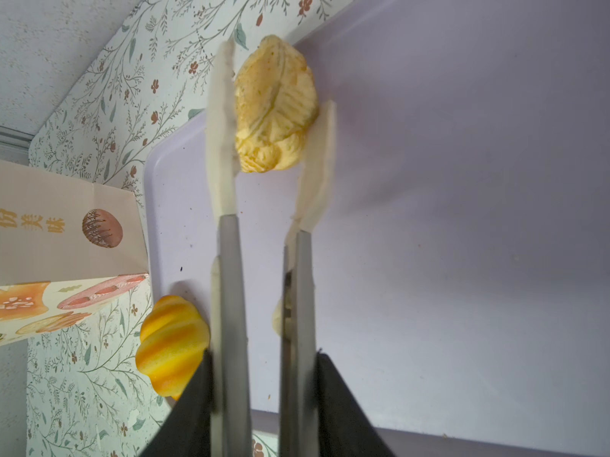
For a straight-on approach to the pale cream bread, shift the end effector 7 mm to the right and 70 mm up.
For the fingers to line up with the lilac tray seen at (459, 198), the hand should shift 111 mm to the right.
Measured from the fingertips, the orange striped bun is 156 mm away.
The along-axis distance from the fingertips to the pale cream bread works out to 106 mm.
In the tool frame, the up-or-down offset from the tool line to the lilac tray is 33 mm up.
